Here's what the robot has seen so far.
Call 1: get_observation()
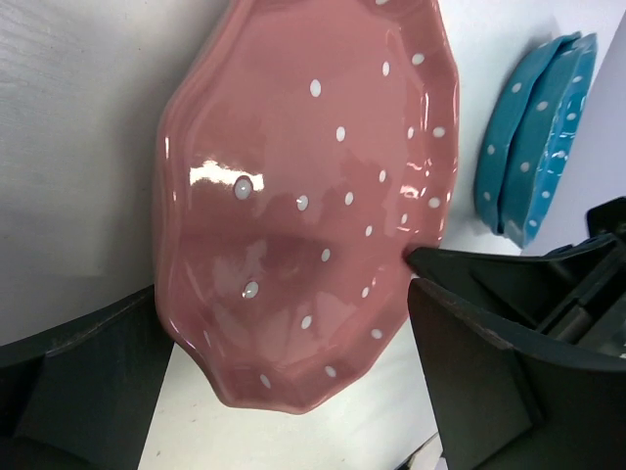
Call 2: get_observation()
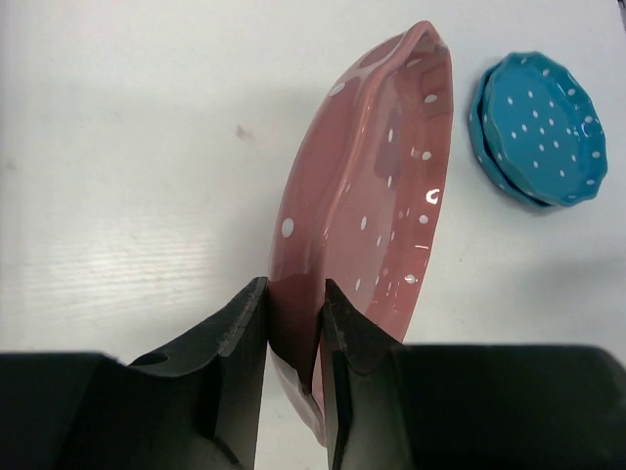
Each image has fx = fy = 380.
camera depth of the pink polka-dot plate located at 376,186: 21.6 cm.
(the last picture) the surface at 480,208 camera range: 44.6 cm.
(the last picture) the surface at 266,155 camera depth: 37.3 cm.
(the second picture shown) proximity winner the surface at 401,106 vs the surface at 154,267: The surface at 401,106.
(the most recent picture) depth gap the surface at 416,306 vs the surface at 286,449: 6.0 cm.
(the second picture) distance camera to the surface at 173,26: 36.1 cm.
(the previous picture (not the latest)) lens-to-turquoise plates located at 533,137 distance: 28.9 cm.
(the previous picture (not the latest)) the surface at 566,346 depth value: 7.9 cm.
